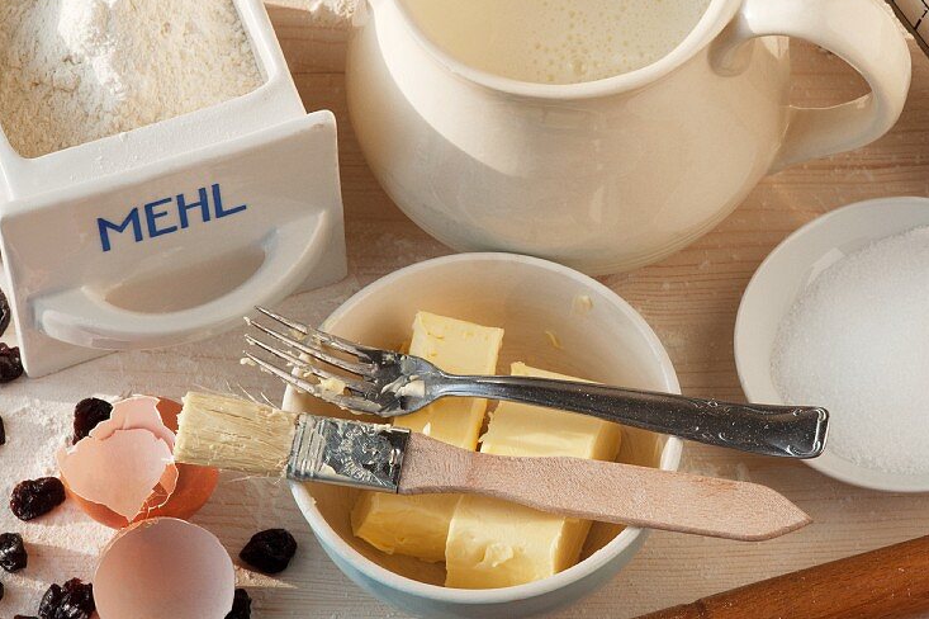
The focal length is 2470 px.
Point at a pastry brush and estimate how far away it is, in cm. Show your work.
Pixel: (470, 469)
Edge pixels: (180, 425), (805, 520)
Size in the image = sqrt((805 - 180)^2 + (520 - 425)^2) = 632 px
Actual size: about 20.3 cm
Depth = focal length * actual size / size in the image = 2470 * 20.3 / 632 = 79.3 cm
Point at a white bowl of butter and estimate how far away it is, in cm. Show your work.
Pixel: (467, 524)
Edge pixels: (436, 617), (543, 259)
Size in the image = sqrt((543 - 436)^2 + (617 - 259)^2) = 374 px
Actual size: about 12.6 cm
Depth = focal length * actual size / size in the image = 2470 * 12.6 / 374 = 83.2 cm
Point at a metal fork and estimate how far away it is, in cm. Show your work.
Pixel: (431, 383)
Edge pixels: (247, 354), (824, 438)
Size in the image = sqrt((824 - 247)^2 + (438 - 354)^2) = 583 px
Actual size: about 19.3 cm
Depth = focal length * actual size / size in the image = 2470 * 19.3 / 583 = 81.8 cm
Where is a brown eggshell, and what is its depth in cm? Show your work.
Pixel: (157, 497)
Edge pixels: (96, 520), (216, 468)
Size in the image = sqrt((216 - 96)^2 + (520 - 468)^2) = 131 px
Actual size: about 4.4 cm
Depth = focal length * actual size / size in the image = 2470 * 4.4 / 131 = 83.0 cm
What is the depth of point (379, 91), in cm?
83.8
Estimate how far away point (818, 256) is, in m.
0.905
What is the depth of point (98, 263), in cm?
80.9
